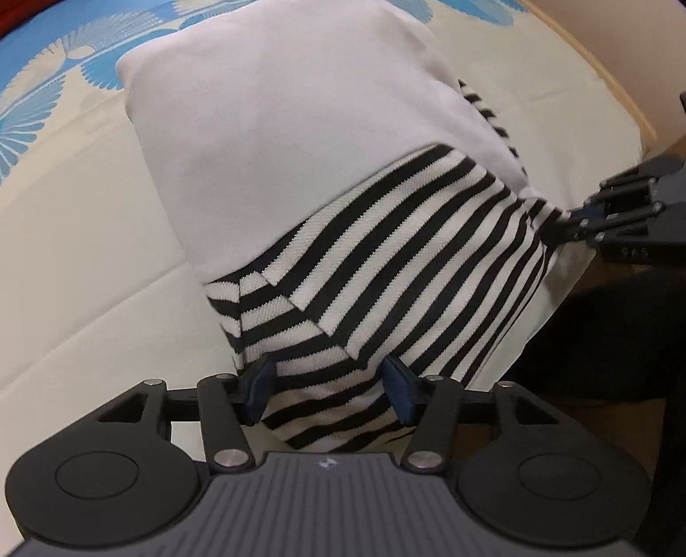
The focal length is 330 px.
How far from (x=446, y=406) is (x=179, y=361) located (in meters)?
0.161

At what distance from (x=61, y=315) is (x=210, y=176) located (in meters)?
0.156

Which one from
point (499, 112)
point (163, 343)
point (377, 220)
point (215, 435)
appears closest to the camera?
point (215, 435)

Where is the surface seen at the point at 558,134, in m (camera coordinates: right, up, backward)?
(0.294, 0.196, -0.346)

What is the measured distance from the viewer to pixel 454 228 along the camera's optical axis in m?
0.171

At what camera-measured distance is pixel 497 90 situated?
0.344 meters

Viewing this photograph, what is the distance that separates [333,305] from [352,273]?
0.017m

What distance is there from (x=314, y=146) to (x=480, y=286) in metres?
0.120

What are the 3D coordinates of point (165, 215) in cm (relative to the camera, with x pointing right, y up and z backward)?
(-12.7, 4.6, -21.0)

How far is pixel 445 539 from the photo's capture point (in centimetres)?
3.8

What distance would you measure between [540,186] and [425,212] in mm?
221

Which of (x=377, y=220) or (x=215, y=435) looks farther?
(x=377, y=220)

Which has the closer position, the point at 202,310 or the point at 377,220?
the point at 377,220

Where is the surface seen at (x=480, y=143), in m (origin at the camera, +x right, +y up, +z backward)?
(0.094, 0.092, -0.197)

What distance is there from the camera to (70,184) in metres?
0.202

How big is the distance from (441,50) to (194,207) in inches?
15.83

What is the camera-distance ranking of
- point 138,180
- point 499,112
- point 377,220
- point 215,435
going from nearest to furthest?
point 215,435 → point 377,220 → point 138,180 → point 499,112

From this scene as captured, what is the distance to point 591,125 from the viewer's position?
1.300 feet

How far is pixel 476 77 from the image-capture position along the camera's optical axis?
0.345m

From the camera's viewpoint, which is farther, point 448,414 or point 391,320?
point 391,320

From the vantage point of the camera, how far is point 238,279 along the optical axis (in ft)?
0.482

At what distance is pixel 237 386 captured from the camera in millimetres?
100

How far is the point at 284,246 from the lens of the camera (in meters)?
0.147
